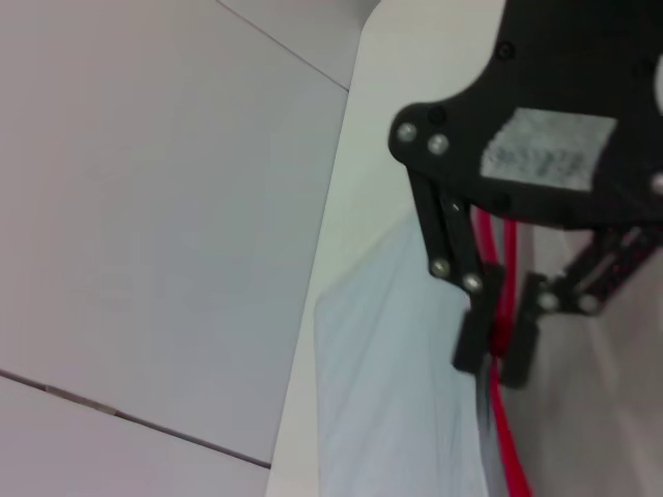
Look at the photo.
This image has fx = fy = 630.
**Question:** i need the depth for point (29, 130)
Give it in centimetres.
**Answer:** About 40.5 centimetres.

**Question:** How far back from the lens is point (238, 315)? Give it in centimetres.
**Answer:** About 46.7 centimetres.

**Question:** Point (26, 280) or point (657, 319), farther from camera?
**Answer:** Point (26, 280).

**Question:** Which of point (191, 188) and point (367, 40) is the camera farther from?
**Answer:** Point (367, 40).

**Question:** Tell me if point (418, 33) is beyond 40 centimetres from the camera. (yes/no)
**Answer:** Yes.

